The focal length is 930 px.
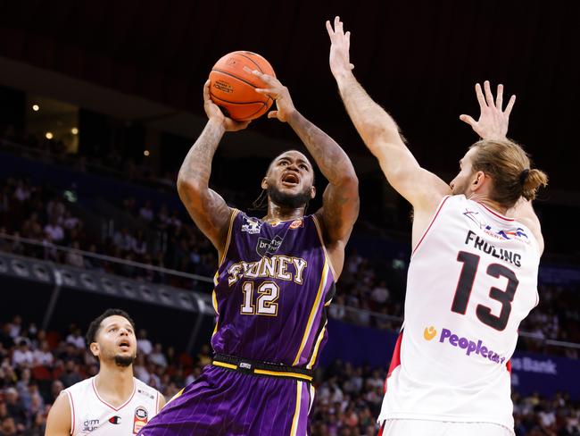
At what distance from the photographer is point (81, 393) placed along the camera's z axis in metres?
7.09

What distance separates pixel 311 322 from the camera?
5254 millimetres

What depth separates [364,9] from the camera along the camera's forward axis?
81.8 ft

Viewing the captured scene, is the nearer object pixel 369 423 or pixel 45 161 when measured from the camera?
pixel 369 423

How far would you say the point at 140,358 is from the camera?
1642cm

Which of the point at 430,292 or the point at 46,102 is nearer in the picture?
the point at 430,292

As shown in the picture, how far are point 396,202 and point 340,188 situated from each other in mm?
26701

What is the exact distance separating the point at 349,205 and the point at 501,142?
159 centimetres

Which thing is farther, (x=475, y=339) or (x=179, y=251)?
(x=179, y=251)

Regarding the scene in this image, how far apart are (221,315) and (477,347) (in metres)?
2.07

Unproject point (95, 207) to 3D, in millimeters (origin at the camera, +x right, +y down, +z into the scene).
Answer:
(-4818, -254, 22875)

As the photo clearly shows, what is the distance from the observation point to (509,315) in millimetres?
3684

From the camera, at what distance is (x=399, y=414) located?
3.56 m

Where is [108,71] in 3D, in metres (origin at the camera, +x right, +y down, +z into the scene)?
(-4.79, -3.85, 24.44)

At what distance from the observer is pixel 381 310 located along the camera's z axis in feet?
81.6

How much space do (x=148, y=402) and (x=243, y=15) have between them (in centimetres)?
1815

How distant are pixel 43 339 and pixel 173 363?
3548 millimetres

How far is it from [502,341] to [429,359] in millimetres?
313

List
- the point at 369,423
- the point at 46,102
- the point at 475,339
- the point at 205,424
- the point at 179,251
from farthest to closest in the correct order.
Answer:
the point at 46,102, the point at 179,251, the point at 369,423, the point at 205,424, the point at 475,339

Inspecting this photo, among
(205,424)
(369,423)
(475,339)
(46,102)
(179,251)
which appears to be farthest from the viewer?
(46,102)

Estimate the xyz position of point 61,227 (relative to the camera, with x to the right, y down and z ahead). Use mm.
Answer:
(-5037, 206, 20375)

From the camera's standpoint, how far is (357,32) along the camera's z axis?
2545 centimetres

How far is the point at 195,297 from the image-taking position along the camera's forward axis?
66.5 feet
